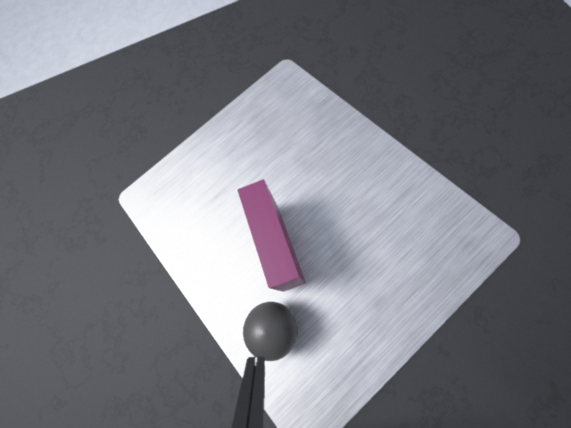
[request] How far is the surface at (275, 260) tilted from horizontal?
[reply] 0 deg
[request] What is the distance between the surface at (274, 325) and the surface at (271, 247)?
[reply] 7.4 centimetres
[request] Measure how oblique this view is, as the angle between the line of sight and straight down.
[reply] 19 deg
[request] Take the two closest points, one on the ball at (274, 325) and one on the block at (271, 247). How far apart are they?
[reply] 1.2 centimetres
